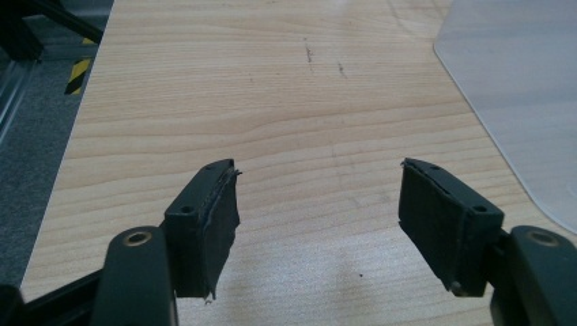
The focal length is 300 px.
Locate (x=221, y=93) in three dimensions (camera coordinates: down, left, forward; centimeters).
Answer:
(-4.6, 4.5, 19.5)

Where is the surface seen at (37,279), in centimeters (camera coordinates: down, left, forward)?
(5.0, 10.9, 12.7)

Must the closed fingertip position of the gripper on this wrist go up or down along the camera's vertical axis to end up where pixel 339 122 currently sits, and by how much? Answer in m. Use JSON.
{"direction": "up", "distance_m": 0.033}

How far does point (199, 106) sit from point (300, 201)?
91mm

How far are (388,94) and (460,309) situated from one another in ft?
0.431

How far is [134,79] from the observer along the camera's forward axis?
0.653 ft

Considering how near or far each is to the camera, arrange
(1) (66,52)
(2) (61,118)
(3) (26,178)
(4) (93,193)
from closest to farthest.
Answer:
(4) (93,193), (3) (26,178), (2) (61,118), (1) (66,52)

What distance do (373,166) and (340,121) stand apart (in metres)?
0.036

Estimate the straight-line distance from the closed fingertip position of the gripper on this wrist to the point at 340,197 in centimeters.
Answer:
4.6

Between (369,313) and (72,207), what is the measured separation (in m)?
0.149

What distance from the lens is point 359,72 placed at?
210mm

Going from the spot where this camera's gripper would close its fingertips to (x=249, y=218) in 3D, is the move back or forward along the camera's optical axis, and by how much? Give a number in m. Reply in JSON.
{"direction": "forward", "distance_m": 0.033}

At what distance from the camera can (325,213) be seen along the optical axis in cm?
14.9

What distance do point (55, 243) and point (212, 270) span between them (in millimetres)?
108

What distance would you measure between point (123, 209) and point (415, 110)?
180mm

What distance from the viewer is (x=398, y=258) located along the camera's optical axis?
0.451 feet

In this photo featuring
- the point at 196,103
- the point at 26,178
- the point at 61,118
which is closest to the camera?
the point at 196,103

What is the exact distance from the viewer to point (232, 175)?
93mm

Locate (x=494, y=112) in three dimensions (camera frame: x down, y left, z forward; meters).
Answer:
(-0.034, -0.135, 0.191)

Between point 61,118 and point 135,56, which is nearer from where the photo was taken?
point 135,56

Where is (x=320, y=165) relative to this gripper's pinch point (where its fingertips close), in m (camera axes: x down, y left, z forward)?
(-0.006, -0.008, 0.052)

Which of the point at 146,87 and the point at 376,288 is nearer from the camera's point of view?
the point at 376,288

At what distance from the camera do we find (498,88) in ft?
0.668

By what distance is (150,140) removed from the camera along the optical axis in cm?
17.1

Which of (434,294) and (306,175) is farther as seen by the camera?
(306,175)

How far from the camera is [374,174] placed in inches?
6.42

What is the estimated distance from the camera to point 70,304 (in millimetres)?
60
